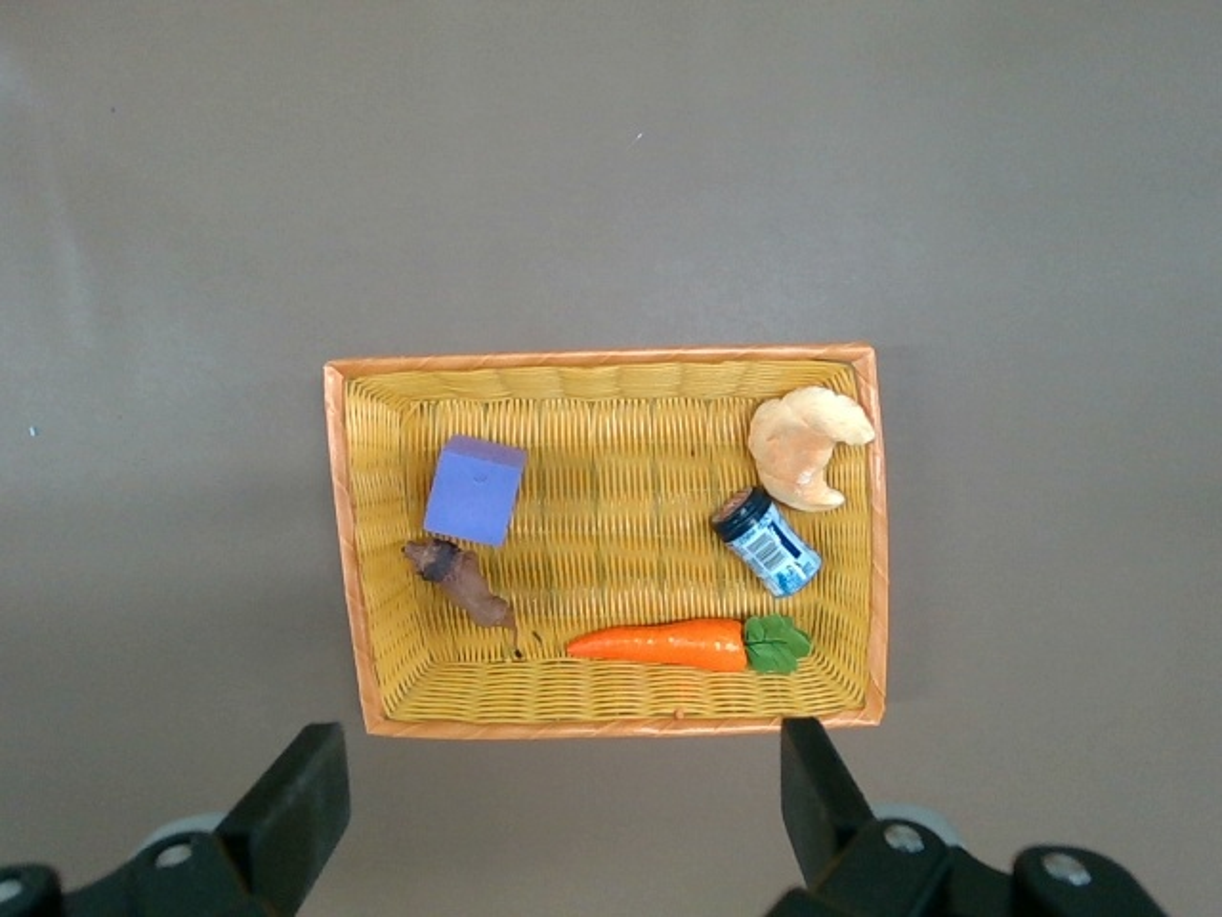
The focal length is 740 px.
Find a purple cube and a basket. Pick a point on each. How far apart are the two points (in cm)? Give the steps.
Purple cube: pixel (472, 495), depth ≈ 52.7 cm
Basket: pixel (631, 434), depth ≈ 58.6 cm
Difference in the image plane ≈ 12.3 cm
Depth difference = 58.6 − 52.7 = 5.9 cm
Total distance = √(difference in the image plane² + depth difference²) = √(12.3² + 5.9²) = 13.6 cm
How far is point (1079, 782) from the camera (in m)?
0.61
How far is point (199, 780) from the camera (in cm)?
62.5
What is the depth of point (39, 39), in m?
0.56
